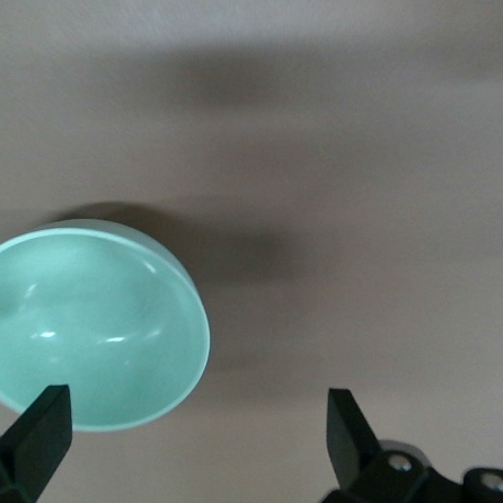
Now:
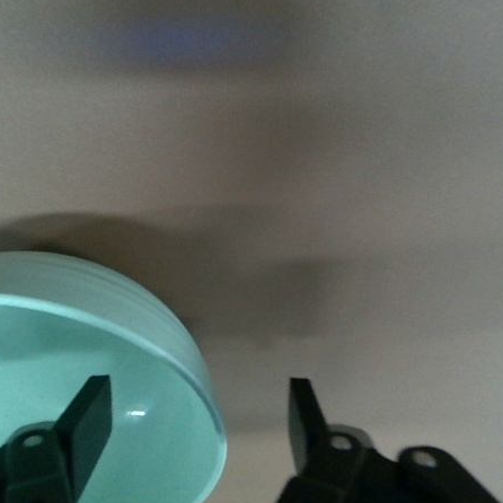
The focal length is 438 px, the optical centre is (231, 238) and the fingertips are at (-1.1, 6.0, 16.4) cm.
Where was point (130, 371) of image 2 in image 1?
[153, 301]
